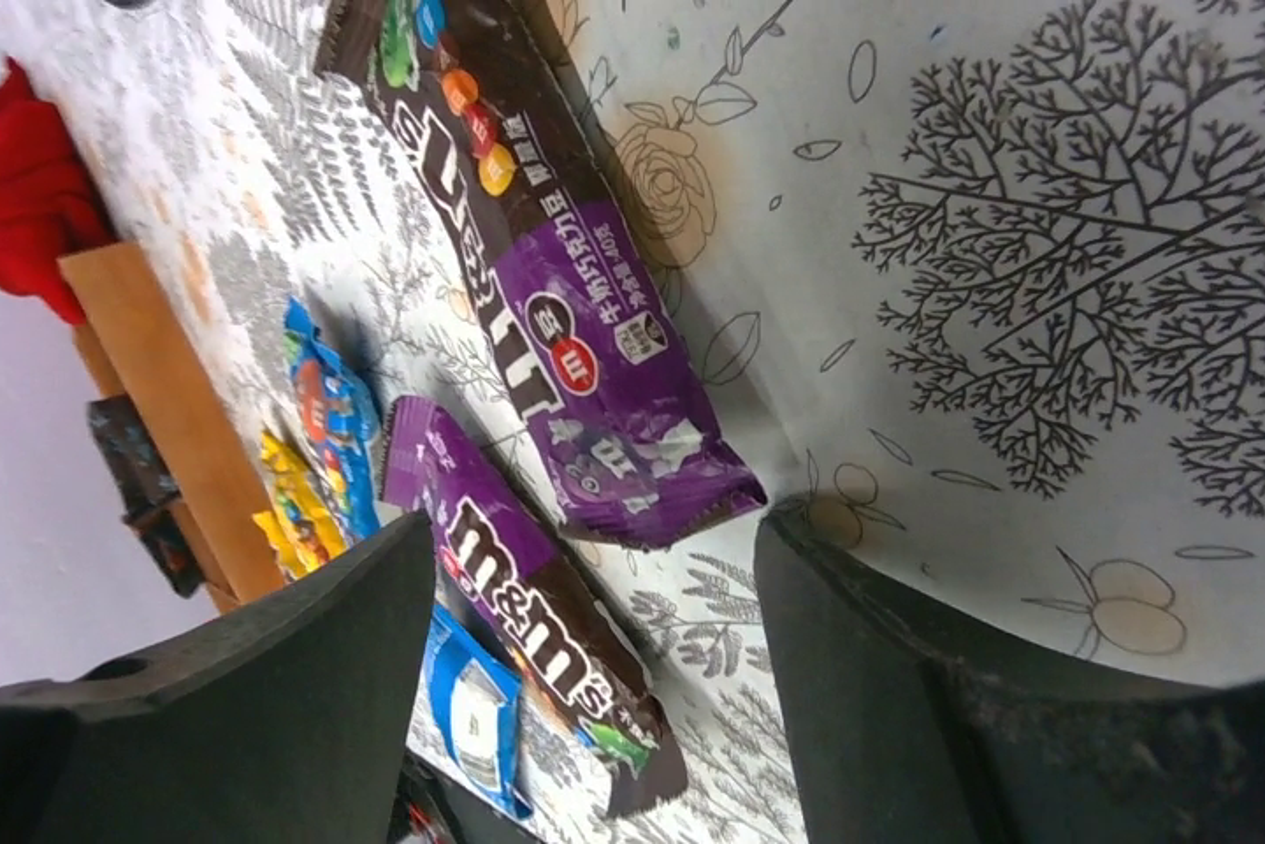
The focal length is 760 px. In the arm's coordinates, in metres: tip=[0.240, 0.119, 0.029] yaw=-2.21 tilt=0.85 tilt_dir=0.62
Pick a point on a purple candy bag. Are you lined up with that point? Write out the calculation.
Purple candy bag: pixel (650, 479)
Where the gripper would land, going straight down: (624, 505)
Error right in the image ≈ 0.006 m
Error up in the image ≈ 0.011 m
Image right, in the arm's axes = (cos(yaw), sin(yaw)) = (cos(-2.21), sin(-2.21)) = (-0.597, -0.803)
Image up, in the arm's axes = (-sin(yaw), cos(yaw)) = (0.803, -0.597)
Move = error right × image right + error up × image up = 0.006 × (-0.597, -0.803) + 0.011 × (0.803, -0.597) = (0.005, -0.011) m
New position = tip + move = (0.240, 0.119) + (0.005, -0.011) = (0.245, 0.108) m
Distance to move = √(0.005² + (-0.011)²) = 0.012 m
Lined up (within 0.02 m)? 0.012 < 0.02, so yes
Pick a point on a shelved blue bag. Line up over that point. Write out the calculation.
Shelved blue bag: pixel (469, 684)
Where the gripper would land, going straight down: (624, 505)
Error right in the image ≈ -0.086 m
Error up in the image ≈ -0.152 m
Image right, in the arm's axes = (cos(yaw), sin(yaw)) = (cos(-2.21), sin(-2.21)) = (-0.597, -0.803)
Image up, in the arm's axes = (-sin(yaw), cos(yaw)) = (0.803, -0.597)
Move = error right × image right + error up × image up = -0.086 × (-0.597, -0.803) + (-0.152) × (0.803, -0.597) = (-0.071, 0.160) m
New position = tip + move = (0.240, 0.119) + (-0.071, 0.160) = (0.169, 0.279) m
Distance to move = √((-0.071)² + 0.160²) = 0.175 m
Lined up to begin with (within 0.02 m)? 0.175 ≥ 0.02, so no
